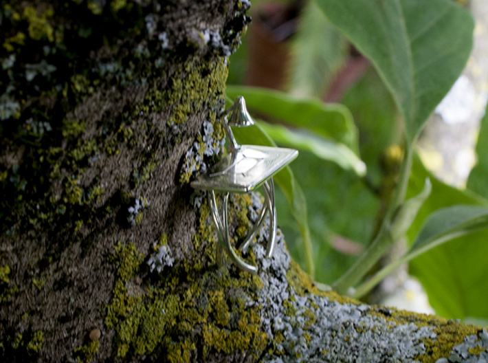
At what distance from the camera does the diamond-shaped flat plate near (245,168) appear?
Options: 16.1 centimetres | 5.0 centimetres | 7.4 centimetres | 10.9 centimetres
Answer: 16.1 centimetres
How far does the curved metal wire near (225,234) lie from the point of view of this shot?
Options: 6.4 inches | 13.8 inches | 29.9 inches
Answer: 6.4 inches
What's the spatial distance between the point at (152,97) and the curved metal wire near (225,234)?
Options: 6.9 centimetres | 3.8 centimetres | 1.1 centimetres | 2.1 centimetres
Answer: 3.8 centimetres
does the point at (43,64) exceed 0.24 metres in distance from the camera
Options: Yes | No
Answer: No
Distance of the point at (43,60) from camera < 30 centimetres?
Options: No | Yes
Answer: Yes
